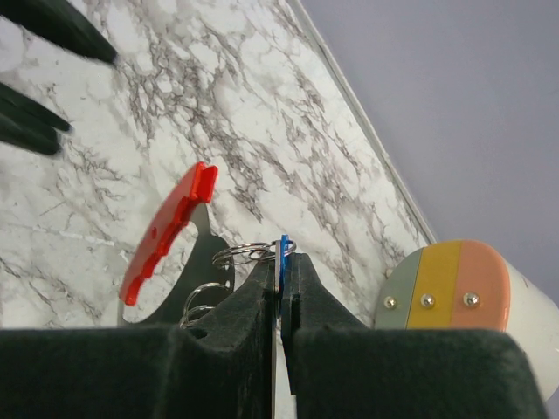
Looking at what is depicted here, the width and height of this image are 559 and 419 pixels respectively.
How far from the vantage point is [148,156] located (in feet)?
1.807

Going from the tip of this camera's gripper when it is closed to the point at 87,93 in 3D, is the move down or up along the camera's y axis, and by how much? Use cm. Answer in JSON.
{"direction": "up", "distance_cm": 17.7}

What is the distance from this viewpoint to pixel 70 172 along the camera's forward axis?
0.495 m

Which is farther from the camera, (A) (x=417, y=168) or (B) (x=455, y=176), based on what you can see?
(A) (x=417, y=168)

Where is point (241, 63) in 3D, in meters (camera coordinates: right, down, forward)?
(-0.066, -0.258, 0.674)

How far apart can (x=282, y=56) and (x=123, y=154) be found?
0.366 meters

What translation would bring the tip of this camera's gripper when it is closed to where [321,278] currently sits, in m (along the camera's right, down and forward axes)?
(0.071, 0.098, 0.497)

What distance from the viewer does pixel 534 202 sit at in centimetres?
64.5

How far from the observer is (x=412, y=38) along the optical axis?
2.198ft

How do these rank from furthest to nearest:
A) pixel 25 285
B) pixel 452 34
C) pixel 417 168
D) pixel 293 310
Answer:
pixel 417 168 > pixel 452 34 > pixel 25 285 > pixel 293 310

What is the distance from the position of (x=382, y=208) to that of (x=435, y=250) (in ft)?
0.539

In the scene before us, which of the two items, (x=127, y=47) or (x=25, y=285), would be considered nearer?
(x=25, y=285)

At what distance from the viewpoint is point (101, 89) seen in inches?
21.28

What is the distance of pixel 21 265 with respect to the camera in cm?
44.6

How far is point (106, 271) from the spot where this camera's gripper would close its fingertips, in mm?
408

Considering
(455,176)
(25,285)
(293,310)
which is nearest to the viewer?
(293,310)

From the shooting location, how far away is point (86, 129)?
517 millimetres

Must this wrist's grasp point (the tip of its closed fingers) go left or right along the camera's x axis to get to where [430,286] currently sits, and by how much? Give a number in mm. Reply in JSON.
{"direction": "right", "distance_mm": 239}

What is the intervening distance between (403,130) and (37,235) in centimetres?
65.5

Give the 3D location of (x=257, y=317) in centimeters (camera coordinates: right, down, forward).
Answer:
(-0.5, 2.4, 8.5)

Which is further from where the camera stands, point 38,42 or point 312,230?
point 312,230

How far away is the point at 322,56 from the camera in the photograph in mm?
786

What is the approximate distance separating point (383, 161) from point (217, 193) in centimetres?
39.1

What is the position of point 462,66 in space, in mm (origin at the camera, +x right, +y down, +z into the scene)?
(315, -246, 631)

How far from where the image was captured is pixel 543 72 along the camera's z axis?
0.548 m

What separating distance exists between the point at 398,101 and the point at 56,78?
584mm

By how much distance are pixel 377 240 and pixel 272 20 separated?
476mm
